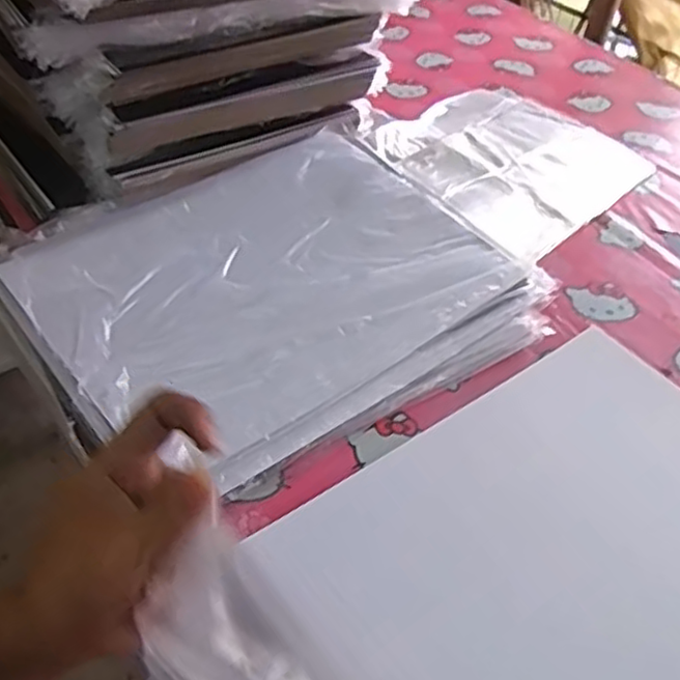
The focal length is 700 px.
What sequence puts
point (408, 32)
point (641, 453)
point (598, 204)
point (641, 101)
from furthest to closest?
point (408, 32) → point (641, 101) → point (598, 204) → point (641, 453)

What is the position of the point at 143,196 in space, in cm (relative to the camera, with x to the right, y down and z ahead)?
(-25.3, -18.5, 90.0)

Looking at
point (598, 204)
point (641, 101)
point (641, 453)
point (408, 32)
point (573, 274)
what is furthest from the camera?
point (408, 32)

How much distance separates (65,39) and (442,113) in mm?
638

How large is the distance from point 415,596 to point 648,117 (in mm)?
1037

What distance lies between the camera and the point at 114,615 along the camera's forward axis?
28.4 centimetres

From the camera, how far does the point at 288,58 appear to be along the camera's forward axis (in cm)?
92.8

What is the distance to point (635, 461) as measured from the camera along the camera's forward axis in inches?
27.93

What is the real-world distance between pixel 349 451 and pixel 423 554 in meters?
0.124

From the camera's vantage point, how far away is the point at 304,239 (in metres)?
0.881

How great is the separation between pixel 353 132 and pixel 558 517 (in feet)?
2.113

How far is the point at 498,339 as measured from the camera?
797 mm

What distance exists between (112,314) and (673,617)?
0.623 m

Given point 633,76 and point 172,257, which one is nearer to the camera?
point 172,257

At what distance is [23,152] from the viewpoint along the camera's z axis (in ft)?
3.927

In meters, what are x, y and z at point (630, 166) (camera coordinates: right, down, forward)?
(0.457, -0.272, 1.132)

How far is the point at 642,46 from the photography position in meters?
2.019

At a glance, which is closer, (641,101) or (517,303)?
(517,303)

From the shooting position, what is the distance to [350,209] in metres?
0.920

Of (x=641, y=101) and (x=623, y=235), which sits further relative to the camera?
(x=641, y=101)

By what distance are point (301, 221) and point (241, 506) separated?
405mm

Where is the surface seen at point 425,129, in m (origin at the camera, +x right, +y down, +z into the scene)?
(0.136, -0.337, 1.141)

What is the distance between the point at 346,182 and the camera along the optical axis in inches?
37.65
